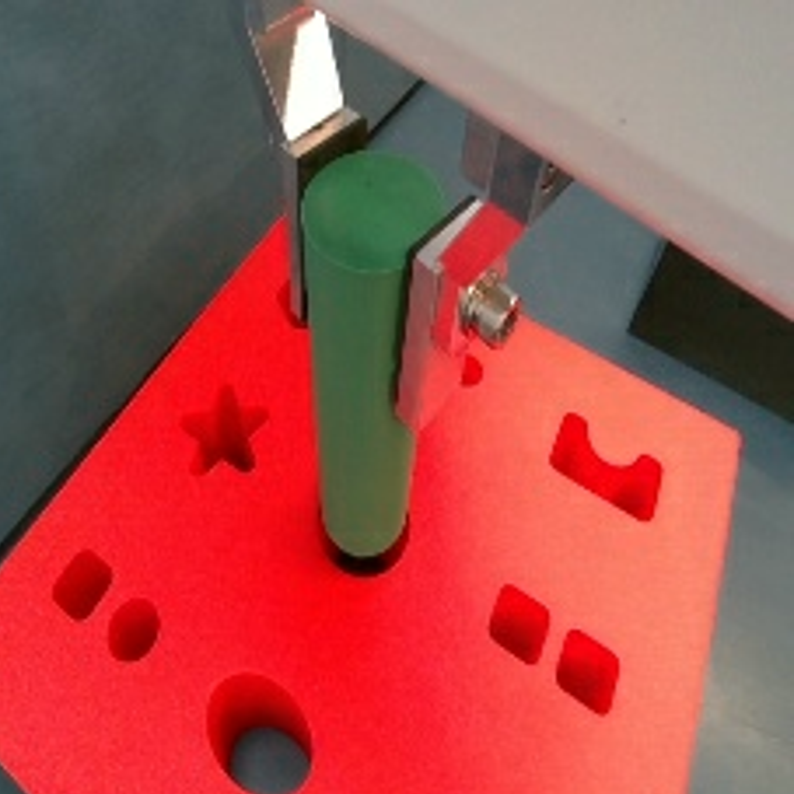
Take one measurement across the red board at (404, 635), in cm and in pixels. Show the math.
Physical size ≈ 23.5 cm
Endpoints: (50, 504), (690, 741)
Apparent size = √((690 - 50)² + (741 - 504)²) = 682 px
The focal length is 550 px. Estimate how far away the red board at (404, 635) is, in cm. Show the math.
Distance = focal length · physical size / apparent size = 550 · 23.5 / 682 = 19.0 cm
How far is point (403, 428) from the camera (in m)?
0.154
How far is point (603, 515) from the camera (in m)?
0.211
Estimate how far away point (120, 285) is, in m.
0.290
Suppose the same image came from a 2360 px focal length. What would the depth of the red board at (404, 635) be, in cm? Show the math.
Distance = focal length · physical size / apparent size = 2360 · 23.5 / 682 = 81.3 cm
